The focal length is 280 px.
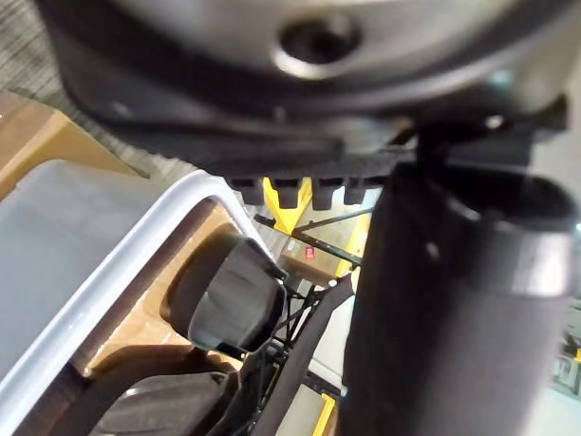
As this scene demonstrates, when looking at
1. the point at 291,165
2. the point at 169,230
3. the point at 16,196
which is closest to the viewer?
the point at 291,165

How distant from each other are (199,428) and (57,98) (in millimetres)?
734

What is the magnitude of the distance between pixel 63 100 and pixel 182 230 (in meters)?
0.576

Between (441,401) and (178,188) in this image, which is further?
(178,188)

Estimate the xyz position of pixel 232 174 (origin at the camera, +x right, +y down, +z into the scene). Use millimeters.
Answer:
(-14, -10, 72)

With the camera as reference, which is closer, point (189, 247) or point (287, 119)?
point (287, 119)

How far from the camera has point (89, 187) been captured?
0.405m

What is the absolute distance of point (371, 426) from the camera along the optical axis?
0.206 feet

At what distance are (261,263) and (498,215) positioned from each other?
434 millimetres

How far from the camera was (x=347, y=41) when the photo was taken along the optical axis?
4.1 cm

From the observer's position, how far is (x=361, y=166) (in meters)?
0.065

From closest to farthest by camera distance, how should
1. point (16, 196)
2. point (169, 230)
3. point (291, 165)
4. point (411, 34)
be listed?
1. point (411, 34)
2. point (291, 165)
3. point (169, 230)
4. point (16, 196)

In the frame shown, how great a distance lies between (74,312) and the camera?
0.907 feet

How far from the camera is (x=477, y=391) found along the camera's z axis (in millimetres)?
47

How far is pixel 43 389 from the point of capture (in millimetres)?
261

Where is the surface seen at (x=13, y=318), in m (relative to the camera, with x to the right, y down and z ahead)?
(-0.281, 0.102, 0.299)

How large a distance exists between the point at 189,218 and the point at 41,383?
0.202 m

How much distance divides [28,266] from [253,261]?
267mm

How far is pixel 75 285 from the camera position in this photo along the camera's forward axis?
29.8 cm

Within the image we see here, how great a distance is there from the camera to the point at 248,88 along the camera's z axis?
0.045 metres

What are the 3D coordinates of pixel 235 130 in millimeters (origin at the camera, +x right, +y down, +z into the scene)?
(-9, -15, 51)
